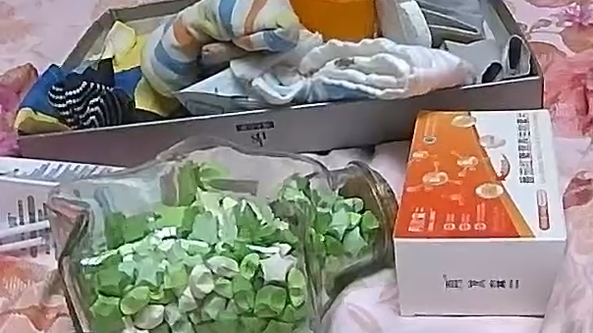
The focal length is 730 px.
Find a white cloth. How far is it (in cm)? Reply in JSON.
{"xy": [383, 71], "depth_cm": 40.3}
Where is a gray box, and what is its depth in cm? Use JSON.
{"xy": [295, 125], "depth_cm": 44.9}
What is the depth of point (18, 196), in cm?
37.5
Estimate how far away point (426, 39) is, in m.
0.48
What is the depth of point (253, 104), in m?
0.45
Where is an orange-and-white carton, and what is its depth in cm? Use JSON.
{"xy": [481, 225], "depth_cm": 31.5}
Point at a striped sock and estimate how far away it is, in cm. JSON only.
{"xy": [226, 31], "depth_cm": 44.2}
